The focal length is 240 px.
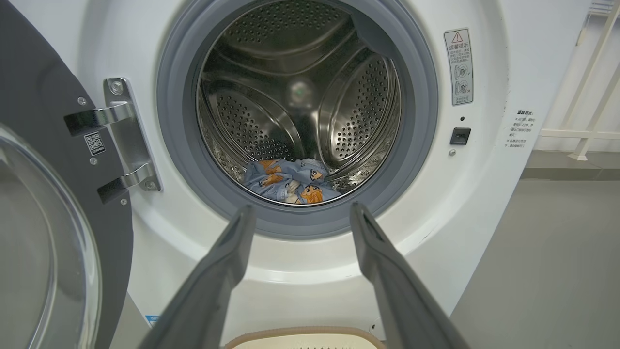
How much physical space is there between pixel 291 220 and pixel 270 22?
1.342 ft

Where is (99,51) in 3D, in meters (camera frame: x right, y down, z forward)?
(-0.208, -0.119, 0.225)

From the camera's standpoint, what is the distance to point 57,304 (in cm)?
18.4

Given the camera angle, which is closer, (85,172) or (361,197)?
(85,172)

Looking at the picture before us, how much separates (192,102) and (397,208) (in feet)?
0.996

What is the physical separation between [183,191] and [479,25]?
389mm

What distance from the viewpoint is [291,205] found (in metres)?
0.407

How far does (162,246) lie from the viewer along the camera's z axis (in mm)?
328

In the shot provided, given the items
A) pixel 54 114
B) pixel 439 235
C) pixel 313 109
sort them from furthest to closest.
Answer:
pixel 313 109, pixel 439 235, pixel 54 114

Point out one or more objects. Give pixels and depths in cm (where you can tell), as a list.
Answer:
- steel drum (301, 87): 58.1 cm
- washing machine door (29, 87)

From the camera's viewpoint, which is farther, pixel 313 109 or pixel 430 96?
pixel 313 109

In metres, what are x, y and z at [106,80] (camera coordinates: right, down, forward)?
(-0.210, -0.094, 0.237)

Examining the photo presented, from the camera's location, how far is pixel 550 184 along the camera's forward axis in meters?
1.122

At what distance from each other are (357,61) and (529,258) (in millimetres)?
784

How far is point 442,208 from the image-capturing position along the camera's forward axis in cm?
33.0

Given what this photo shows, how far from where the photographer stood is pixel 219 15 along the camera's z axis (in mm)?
218

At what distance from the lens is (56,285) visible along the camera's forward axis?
0.601 ft

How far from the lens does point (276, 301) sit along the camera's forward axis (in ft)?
1.284
